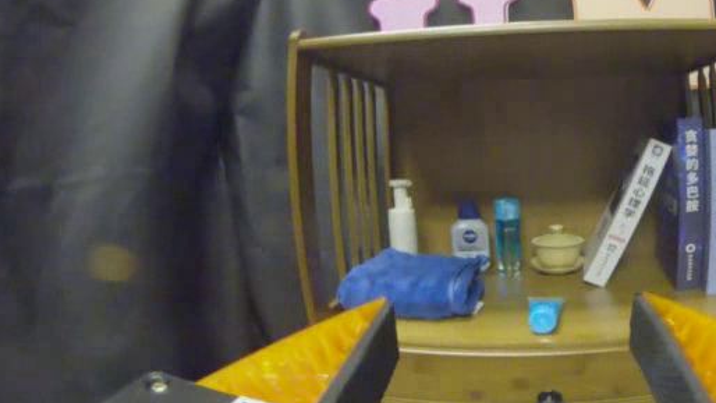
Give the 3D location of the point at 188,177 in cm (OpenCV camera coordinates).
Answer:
(-36.4, -4.2, 92.3)

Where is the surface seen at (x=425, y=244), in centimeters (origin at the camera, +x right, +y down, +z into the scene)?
(12.7, 9.6, 87.9)

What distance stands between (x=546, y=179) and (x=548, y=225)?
0.098 meters

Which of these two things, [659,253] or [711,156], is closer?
[711,156]

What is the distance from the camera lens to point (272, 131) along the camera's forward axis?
0.973 meters

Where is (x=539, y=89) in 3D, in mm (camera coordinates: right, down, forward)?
(315, -225, 734)

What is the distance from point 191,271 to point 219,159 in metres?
0.286

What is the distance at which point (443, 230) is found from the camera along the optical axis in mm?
859

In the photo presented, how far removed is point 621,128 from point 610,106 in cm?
5.1

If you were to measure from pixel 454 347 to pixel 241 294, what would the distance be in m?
0.686

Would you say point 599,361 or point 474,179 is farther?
point 474,179

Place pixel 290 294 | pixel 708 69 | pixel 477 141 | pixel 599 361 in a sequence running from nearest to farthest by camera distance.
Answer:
pixel 599 361 → pixel 708 69 → pixel 477 141 → pixel 290 294

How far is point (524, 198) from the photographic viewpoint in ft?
2.579

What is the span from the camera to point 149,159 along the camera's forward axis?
0.821 meters

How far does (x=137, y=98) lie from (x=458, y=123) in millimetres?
617

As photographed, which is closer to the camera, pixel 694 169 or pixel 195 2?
pixel 694 169

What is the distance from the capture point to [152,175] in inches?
32.85

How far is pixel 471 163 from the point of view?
2.668 feet

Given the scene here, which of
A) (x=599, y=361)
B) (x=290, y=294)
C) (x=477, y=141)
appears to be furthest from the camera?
(x=290, y=294)

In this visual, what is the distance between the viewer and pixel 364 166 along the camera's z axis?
0.728 metres

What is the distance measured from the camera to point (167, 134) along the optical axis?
85.0 centimetres

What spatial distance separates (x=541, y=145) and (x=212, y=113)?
0.685m

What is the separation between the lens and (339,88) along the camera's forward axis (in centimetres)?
65.9
